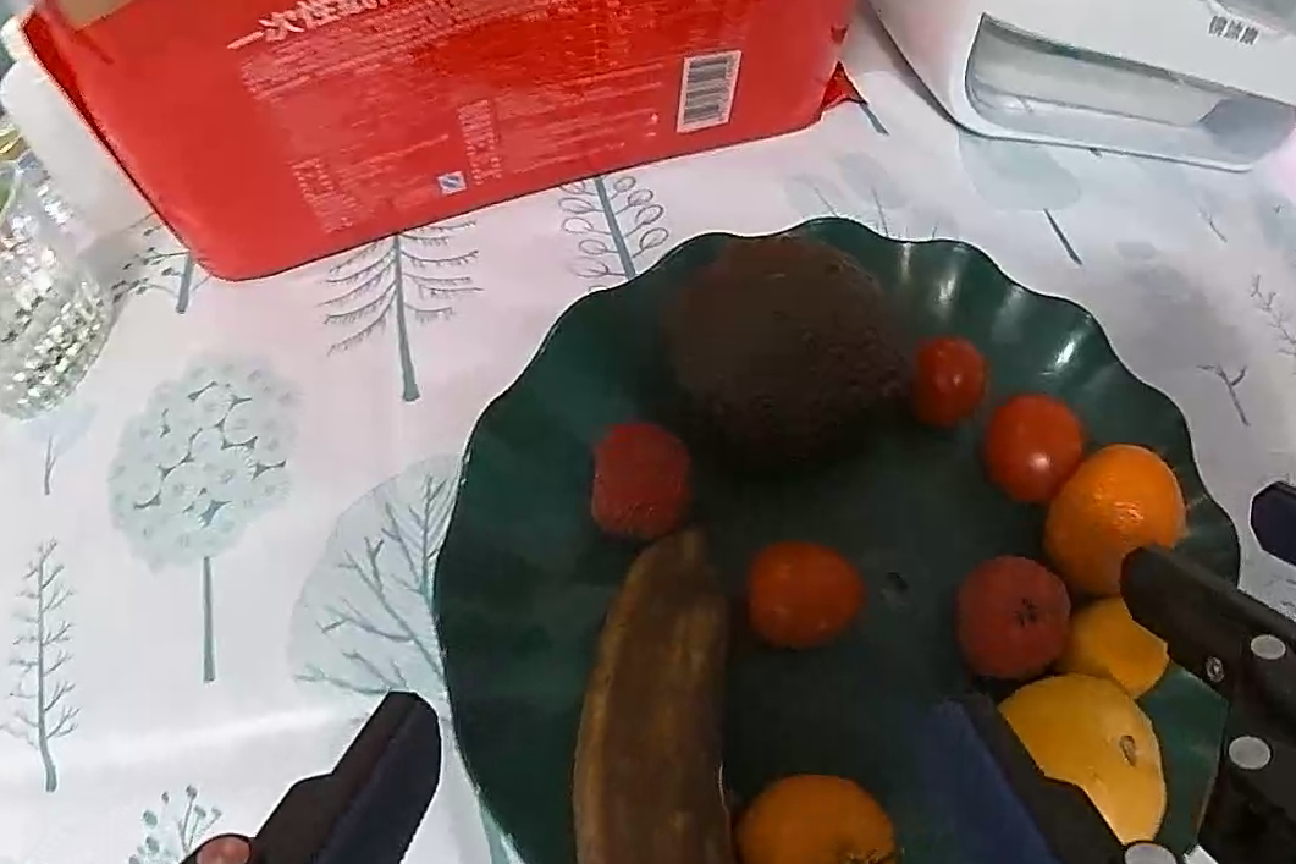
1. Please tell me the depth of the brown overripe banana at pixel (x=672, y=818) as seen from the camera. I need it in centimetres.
Close to 14.9 centimetres.
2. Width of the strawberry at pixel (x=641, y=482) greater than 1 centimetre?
yes
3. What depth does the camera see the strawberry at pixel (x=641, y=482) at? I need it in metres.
It's roughly 0.195 metres from the lens.
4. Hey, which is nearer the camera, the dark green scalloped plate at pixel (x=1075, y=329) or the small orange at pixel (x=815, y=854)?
That's the small orange.
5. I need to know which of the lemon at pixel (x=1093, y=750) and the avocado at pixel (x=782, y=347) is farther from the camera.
It would be the avocado.
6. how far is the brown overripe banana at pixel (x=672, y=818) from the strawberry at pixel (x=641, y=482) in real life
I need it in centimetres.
They're about 8.6 centimetres apart.
